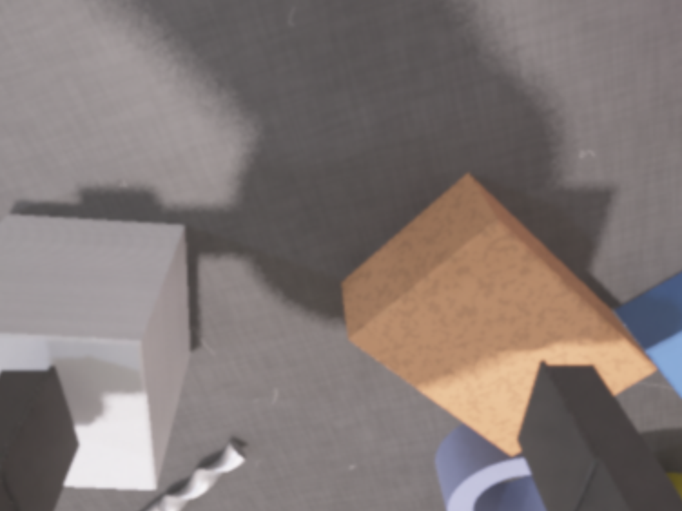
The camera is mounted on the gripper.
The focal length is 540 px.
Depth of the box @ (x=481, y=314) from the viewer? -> 13.1 cm from the camera.
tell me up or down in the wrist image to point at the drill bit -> The gripper should go down.
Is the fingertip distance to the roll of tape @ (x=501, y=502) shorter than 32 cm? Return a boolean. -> True
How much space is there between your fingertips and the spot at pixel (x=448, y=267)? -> Approximately 4.6 cm.
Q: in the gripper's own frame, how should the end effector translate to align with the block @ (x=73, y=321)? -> It needs 4.6 cm left and 1.4 cm up.
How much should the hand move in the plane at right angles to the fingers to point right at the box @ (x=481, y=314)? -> Just 4.5 cm right and 0.2 cm up.
